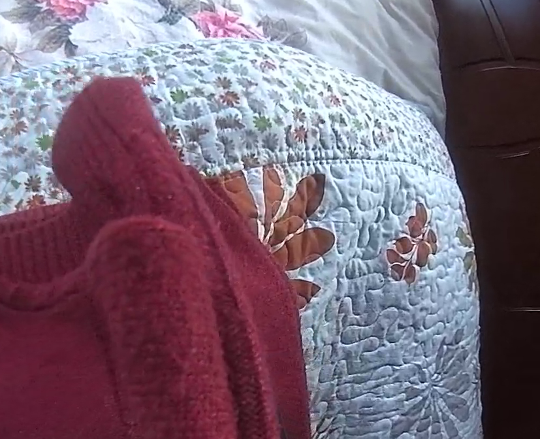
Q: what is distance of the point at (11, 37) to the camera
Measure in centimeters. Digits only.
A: 36.4
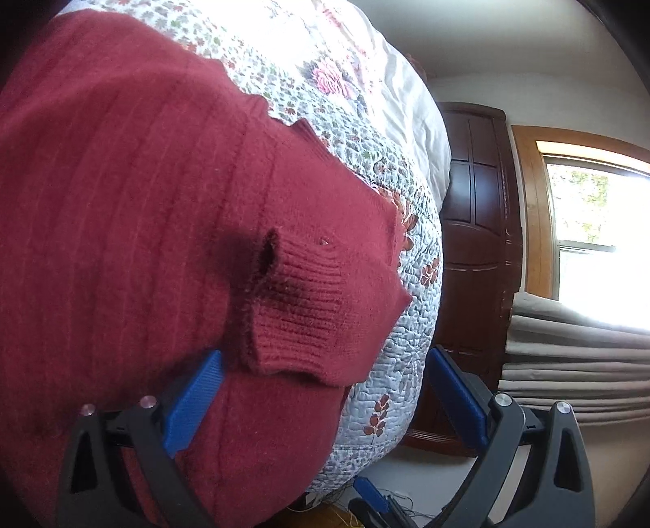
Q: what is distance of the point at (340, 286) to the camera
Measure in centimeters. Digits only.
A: 16.5
